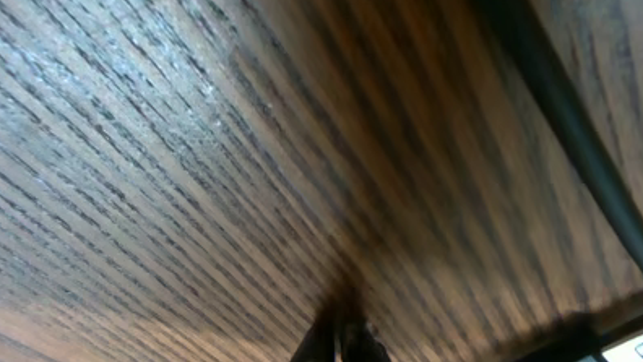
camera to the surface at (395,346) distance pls Roughly 3.8 inches.
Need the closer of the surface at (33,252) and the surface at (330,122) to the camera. The surface at (330,122).
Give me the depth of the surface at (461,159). Roughly 2.5 inches.
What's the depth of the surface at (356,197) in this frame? Roughly 2.8 inches.
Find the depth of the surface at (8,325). Roughly 4.0 inches.
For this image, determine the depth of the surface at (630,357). Roughly 3.5 inches.
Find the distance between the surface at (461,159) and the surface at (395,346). Roughly 1.8 inches.
